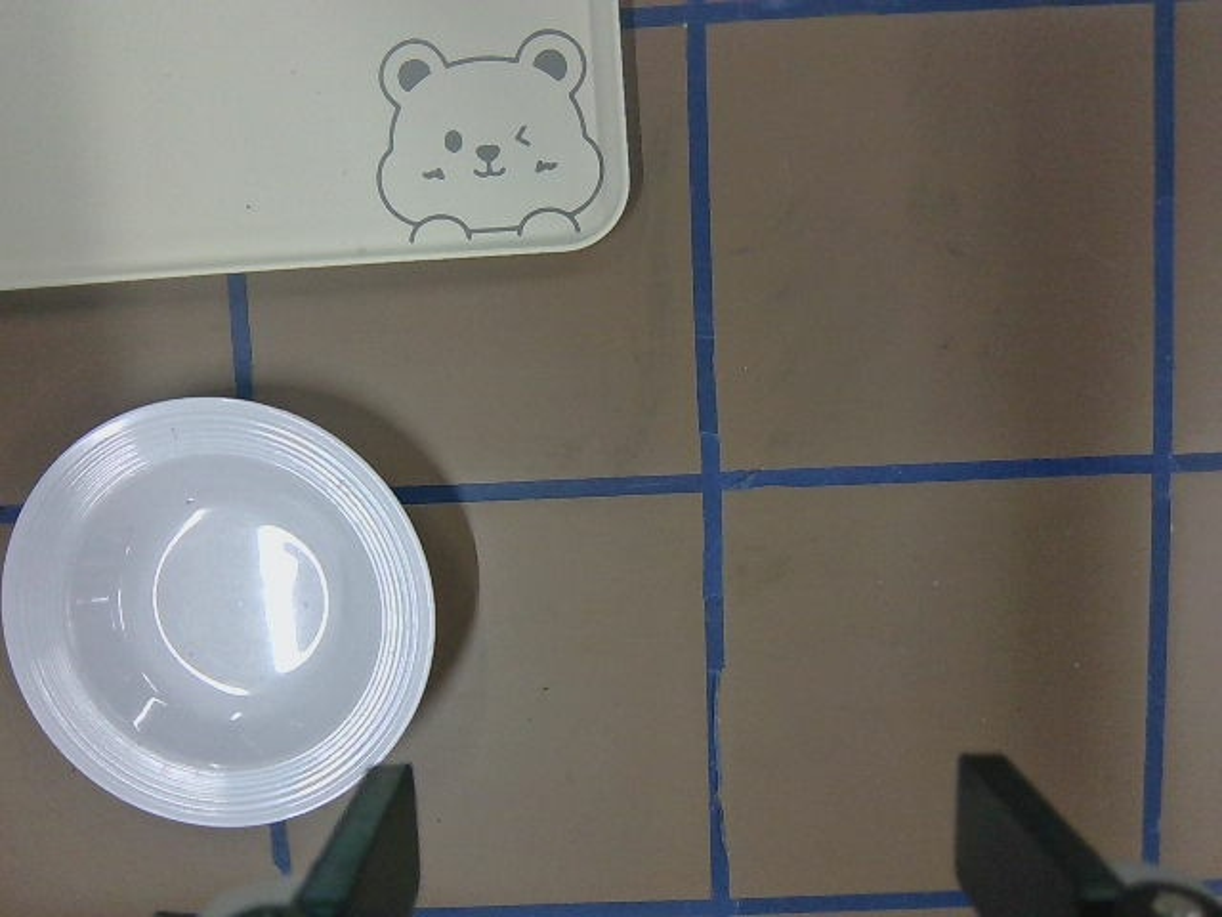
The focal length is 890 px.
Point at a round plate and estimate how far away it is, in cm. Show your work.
Position in the image: (218, 593)
Edge pixels: (217, 400), (217, 824)
Size in pixels = 824 − 400 = 424 px
True size ≈ 22.3 cm
Depth = focal length × true size ÷ size in pixels = 890 × 22.3 ÷ 424 = 46.8 cm
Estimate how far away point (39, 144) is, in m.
0.456
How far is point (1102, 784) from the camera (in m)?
0.485
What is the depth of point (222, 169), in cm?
45.5
